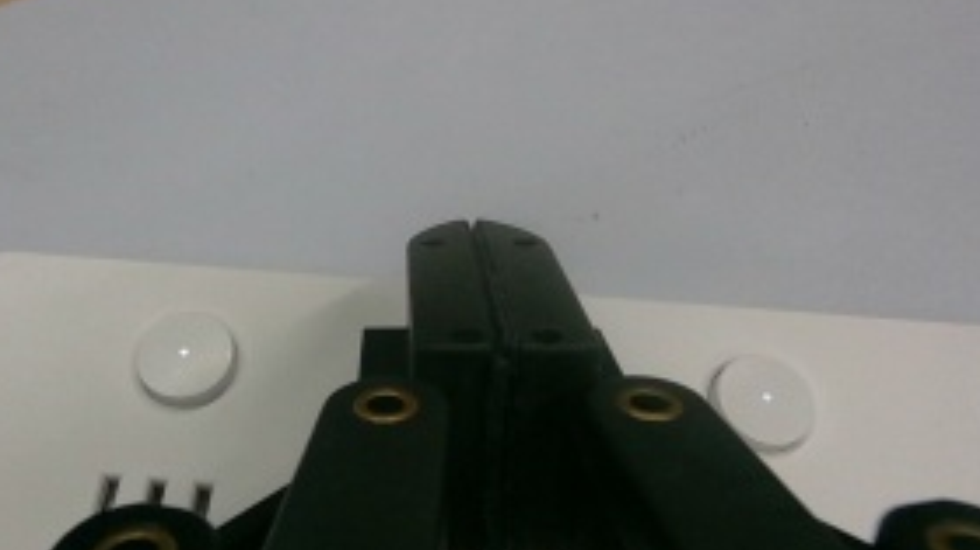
Q: Please work out how wide the button @ (x=187, y=345) is. (in mm) No need to be exact.
A: Looks like 15 mm.
Q: Work out how far the button @ (x=187, y=345) is from the camera's viewpoint. (in mm) No need to be exact.
A: About 111 mm.
